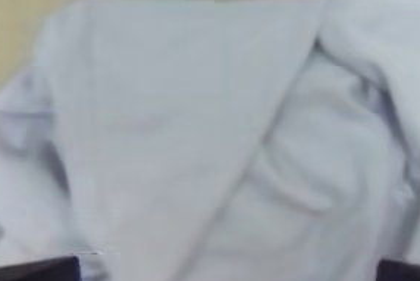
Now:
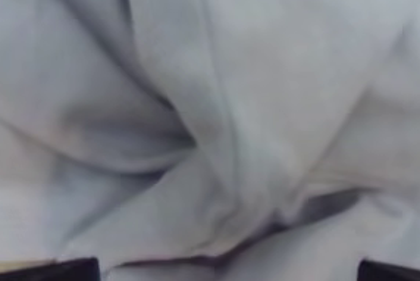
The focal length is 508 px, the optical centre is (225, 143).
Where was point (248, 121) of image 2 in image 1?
[128, 259]
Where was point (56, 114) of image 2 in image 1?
[47, 239]
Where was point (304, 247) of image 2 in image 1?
out of view
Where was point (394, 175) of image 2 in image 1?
out of view
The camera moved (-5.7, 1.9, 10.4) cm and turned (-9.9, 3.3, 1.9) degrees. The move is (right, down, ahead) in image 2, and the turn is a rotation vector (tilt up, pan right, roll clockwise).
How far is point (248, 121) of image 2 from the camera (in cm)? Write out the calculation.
Same point in image 1: (128, 259)
Lens distortion: small
Corrected for the turn = (128, 259) rotated by (9.9, -3.3, -1.9) degrees = (102, 174)
Shift in x = 102 - 248 = -146 px
Pixels from centre = 102 - 225 = -123 px
Depth = (focal length · move right - pixels from centre · move ahead) / shift = (508 · (-5.7) - (-123) · 10.4) / (-146) = (-2895.6 - (-1279.2)) / (-146) = -1616.4 / (-146) = 11.1 cm
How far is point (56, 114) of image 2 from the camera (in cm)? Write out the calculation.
Same point in image 1: (47, 239)
Lens distortion: too large to triangulate
Depth by eye ≈ 15.7 cm
